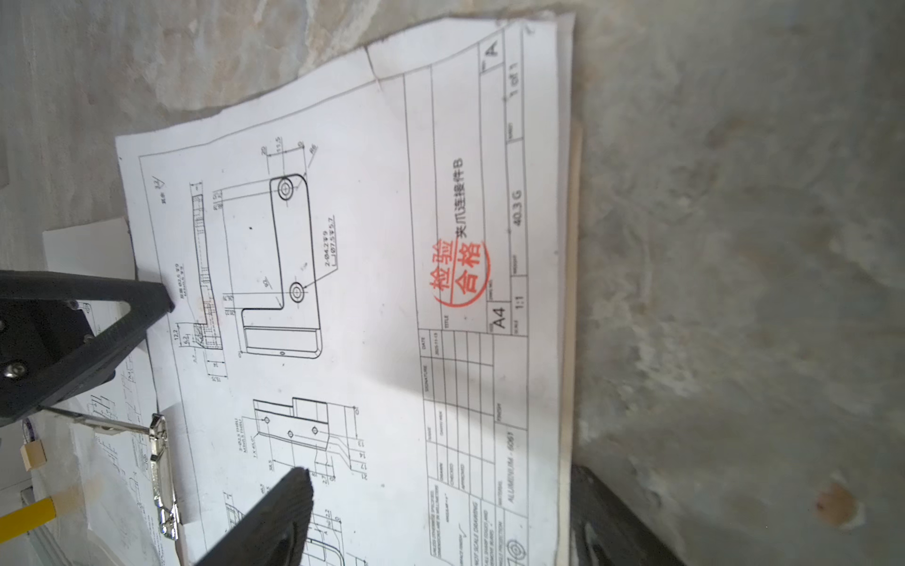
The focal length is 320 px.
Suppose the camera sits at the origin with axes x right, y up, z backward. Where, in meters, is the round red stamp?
(0.008, 0.008, -0.105)

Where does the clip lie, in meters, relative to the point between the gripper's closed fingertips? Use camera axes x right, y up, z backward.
(-0.195, -0.067, -0.133)

